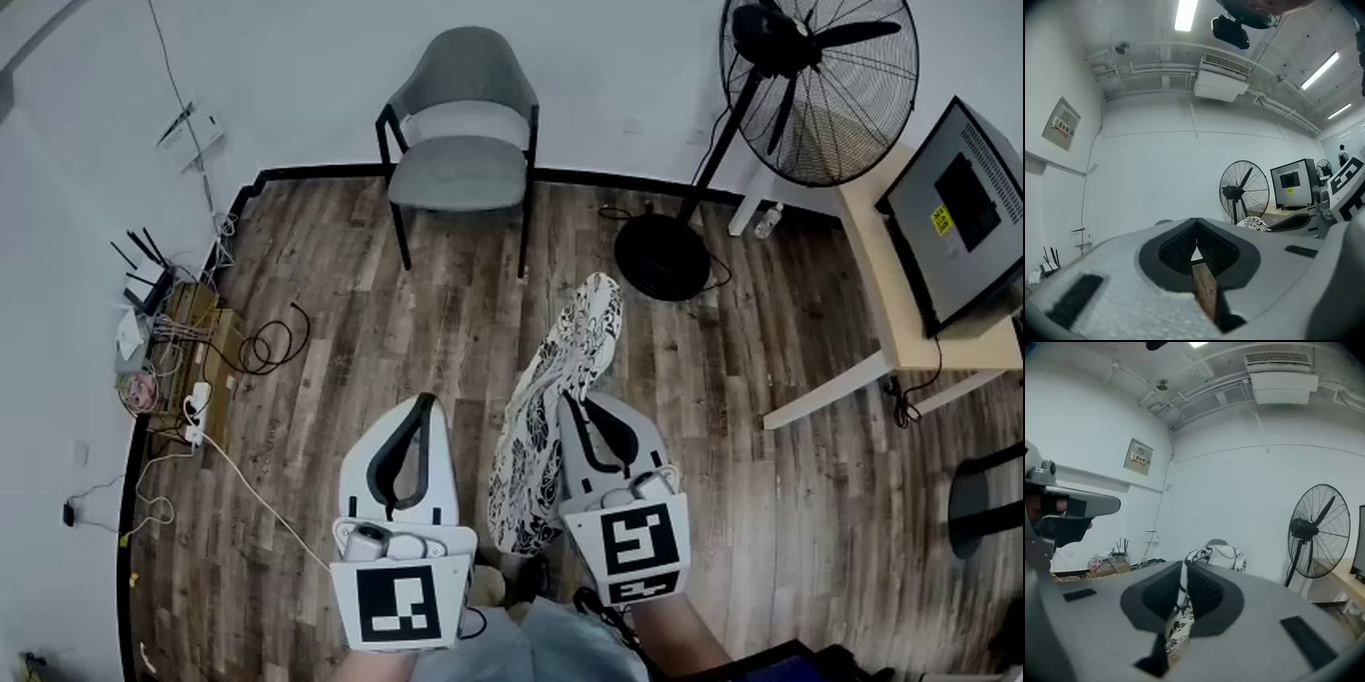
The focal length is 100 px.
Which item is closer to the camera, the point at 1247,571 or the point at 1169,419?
the point at 1247,571

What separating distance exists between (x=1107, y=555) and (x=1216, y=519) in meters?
1.675

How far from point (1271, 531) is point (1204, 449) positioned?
67.65 inches

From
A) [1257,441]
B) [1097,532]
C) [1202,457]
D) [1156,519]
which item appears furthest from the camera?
[1156,519]

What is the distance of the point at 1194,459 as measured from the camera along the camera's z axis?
5.866 feet

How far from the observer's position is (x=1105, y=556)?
99.7 cm

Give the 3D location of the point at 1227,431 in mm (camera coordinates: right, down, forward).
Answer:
(618, -1427, 1481)

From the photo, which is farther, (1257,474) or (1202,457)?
(1202,457)

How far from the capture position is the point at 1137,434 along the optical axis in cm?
133.3

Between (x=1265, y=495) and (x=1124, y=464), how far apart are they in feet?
6.866

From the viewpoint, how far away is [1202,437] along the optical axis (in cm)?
174.0

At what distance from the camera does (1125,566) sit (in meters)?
1.198

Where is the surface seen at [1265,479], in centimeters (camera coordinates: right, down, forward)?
(94.2, -43.1, 118.4)

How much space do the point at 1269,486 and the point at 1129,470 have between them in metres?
2.063

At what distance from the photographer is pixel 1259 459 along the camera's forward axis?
1.227m

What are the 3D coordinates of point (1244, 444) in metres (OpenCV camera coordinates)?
(0.791, -1.060, 1.343)

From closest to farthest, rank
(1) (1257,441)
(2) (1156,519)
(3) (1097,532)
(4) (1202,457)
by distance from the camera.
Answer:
(3) (1097,532) → (1) (1257,441) → (4) (1202,457) → (2) (1156,519)

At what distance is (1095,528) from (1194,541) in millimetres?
1561

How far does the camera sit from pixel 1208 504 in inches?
61.77

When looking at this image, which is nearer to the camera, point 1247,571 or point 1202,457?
point 1247,571

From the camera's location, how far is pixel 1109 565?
981 millimetres

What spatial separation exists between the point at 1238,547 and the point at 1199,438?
207.0 centimetres

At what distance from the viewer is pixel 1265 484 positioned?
46.51 inches
